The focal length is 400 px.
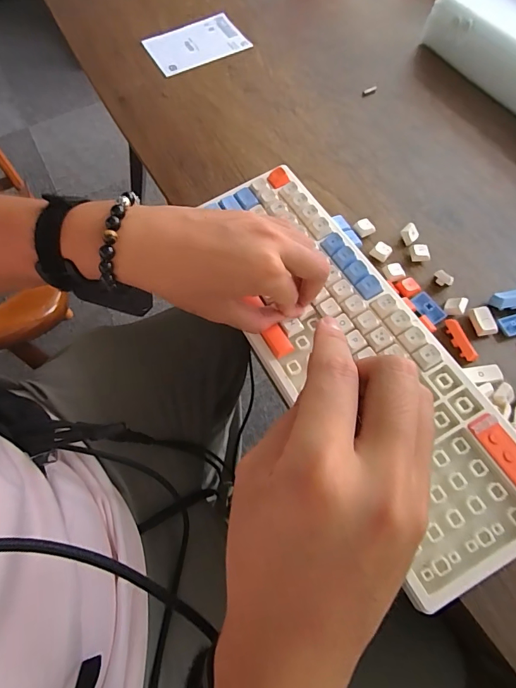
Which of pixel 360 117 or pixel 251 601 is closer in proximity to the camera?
pixel 251 601

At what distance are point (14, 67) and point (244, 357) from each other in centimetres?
213.1

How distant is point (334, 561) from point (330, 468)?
0.119 feet

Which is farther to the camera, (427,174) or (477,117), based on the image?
(477,117)

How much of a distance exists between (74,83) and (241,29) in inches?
62.58

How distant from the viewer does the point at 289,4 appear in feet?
2.104

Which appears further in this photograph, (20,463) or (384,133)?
(384,133)

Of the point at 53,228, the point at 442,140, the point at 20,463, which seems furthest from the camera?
the point at 442,140

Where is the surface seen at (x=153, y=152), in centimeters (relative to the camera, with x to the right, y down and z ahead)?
(-13.7, -25.1, 50.5)

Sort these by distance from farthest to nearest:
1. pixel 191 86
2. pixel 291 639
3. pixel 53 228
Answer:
pixel 191 86
pixel 53 228
pixel 291 639

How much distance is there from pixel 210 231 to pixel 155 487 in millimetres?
318

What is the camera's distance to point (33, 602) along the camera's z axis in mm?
266

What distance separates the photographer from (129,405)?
0.521 meters

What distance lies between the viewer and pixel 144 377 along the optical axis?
0.553 meters

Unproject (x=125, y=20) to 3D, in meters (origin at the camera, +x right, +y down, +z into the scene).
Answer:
(-0.222, -0.540, 0.637)

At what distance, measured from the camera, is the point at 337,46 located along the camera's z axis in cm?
58.7

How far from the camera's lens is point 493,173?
18.87 inches

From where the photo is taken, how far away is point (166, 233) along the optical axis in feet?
0.885

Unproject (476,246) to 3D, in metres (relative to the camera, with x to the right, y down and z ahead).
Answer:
(0.229, -0.104, 0.431)

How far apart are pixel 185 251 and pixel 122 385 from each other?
0.324m

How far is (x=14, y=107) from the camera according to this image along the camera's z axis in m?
1.812

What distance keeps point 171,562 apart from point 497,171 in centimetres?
59.8

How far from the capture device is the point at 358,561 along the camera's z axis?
0.151 meters
